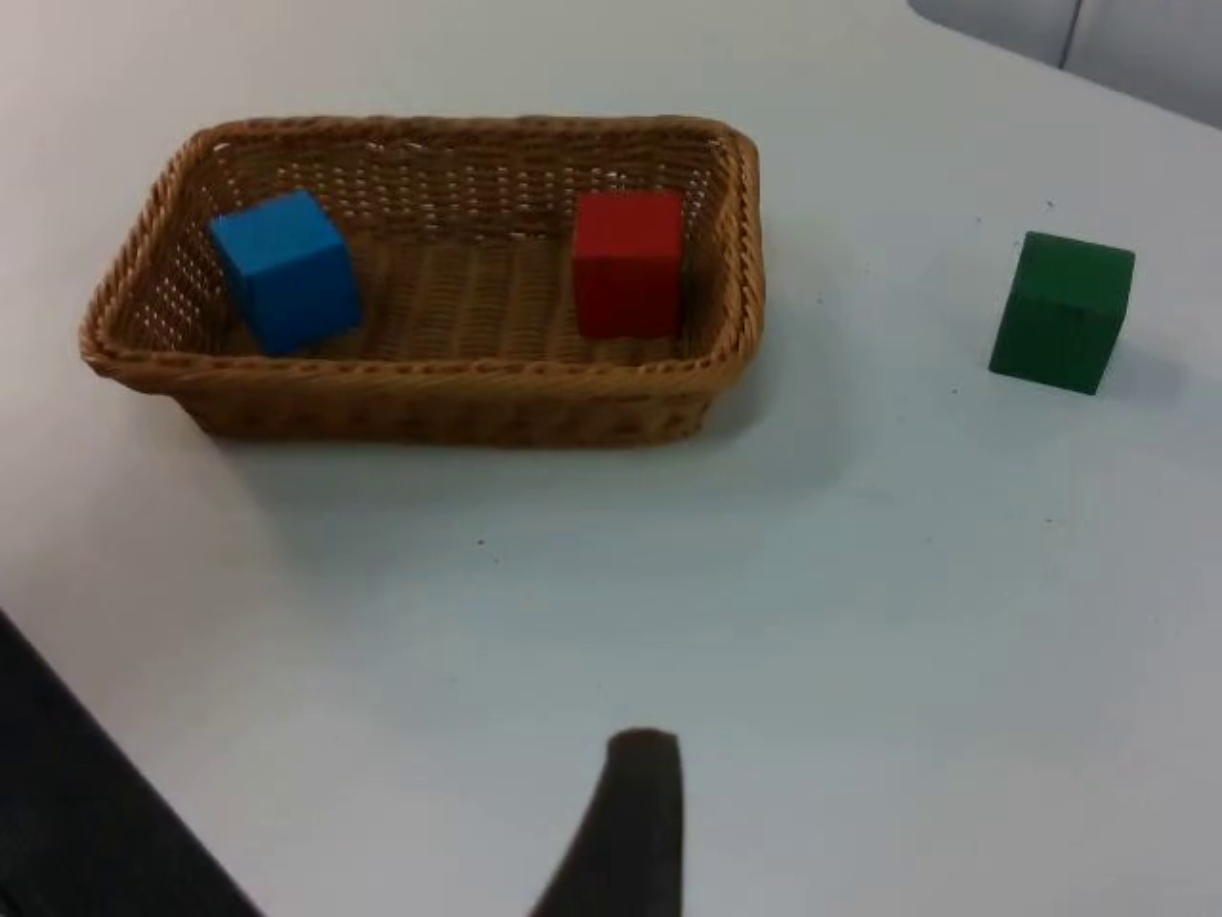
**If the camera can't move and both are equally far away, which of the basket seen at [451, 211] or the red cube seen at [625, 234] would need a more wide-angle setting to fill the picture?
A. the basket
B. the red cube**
A. the basket

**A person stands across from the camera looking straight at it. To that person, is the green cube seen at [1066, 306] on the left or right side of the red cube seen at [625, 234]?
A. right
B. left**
B. left

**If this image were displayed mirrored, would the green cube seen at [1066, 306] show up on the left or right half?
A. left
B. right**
A. left

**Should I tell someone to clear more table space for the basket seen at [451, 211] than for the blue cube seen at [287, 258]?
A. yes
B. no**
A. yes

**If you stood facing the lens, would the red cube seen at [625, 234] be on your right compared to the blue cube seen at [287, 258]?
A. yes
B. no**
B. no

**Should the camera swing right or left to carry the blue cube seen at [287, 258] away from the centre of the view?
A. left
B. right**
B. right

